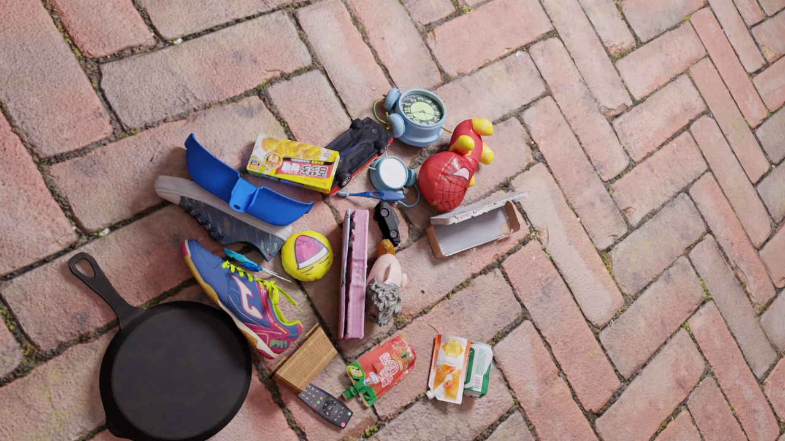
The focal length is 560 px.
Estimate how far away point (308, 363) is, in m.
0.916
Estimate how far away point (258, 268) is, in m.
0.927
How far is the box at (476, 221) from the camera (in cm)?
116.2
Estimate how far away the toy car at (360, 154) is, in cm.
107.4
